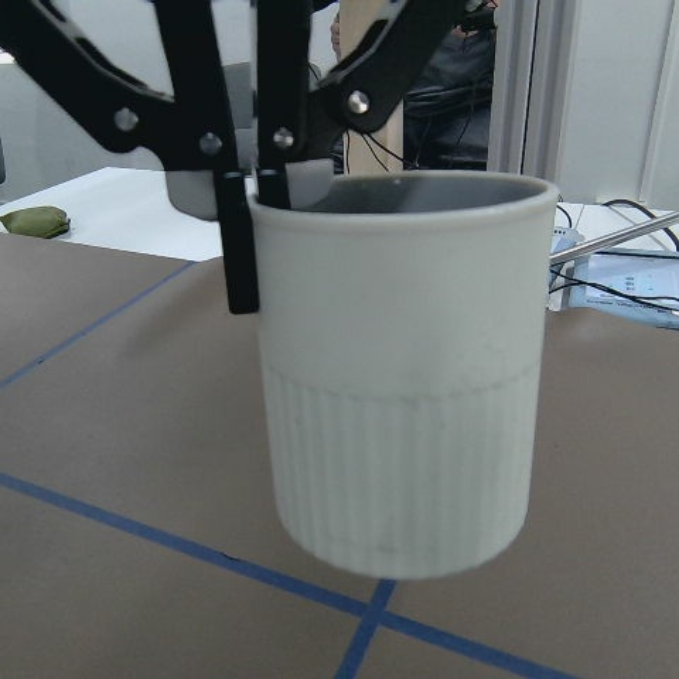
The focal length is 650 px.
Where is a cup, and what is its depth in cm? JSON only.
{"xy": [403, 286], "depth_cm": 16.3}
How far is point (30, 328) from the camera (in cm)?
68.9
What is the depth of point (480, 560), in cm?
19.6
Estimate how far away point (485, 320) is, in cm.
16.9
